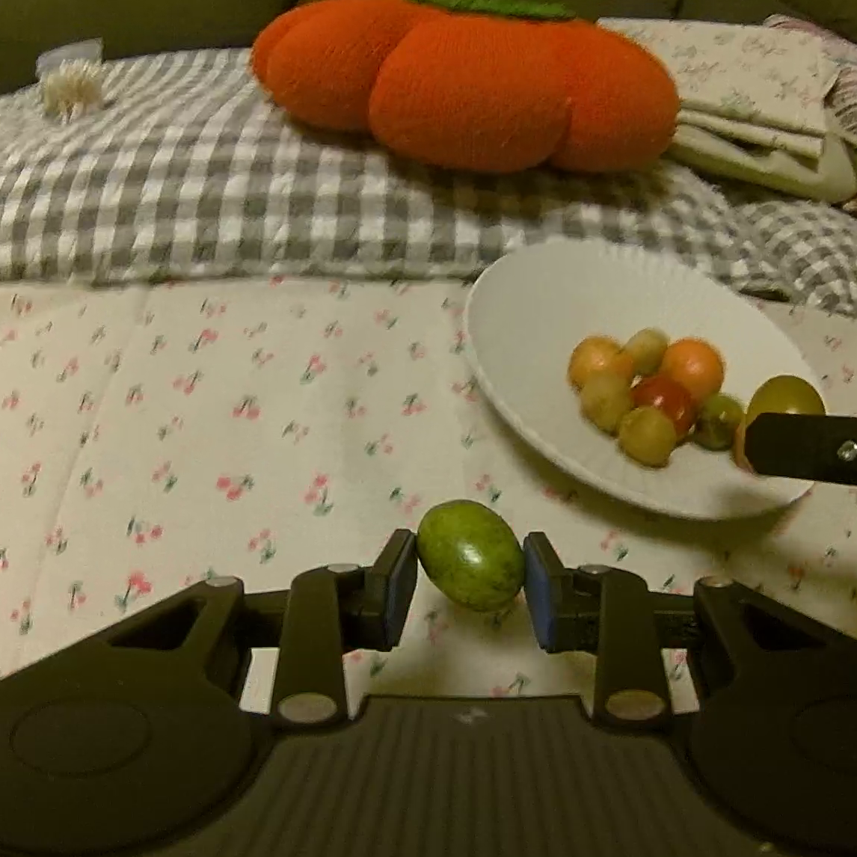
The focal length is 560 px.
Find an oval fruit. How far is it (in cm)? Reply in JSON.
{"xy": [470, 565], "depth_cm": 14.0}
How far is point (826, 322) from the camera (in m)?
0.385
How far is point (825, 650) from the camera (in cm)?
6.4
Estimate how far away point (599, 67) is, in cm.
32.7
